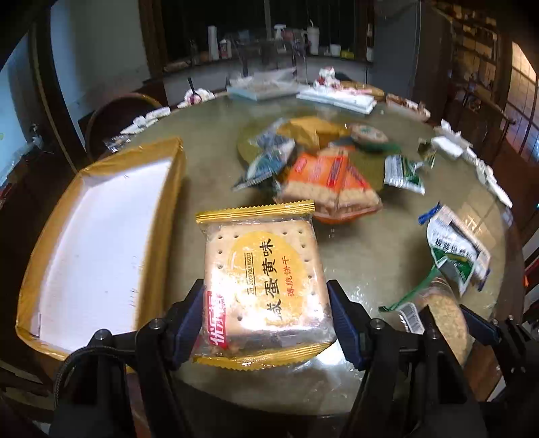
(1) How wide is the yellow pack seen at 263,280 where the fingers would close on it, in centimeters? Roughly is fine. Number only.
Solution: 7
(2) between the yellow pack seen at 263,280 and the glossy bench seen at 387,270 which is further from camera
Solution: glossy bench
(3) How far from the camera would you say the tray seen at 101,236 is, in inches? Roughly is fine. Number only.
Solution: 8
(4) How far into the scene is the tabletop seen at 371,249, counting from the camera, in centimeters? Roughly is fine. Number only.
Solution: 23
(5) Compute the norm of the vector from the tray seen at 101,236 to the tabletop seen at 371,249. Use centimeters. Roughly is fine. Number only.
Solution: 34
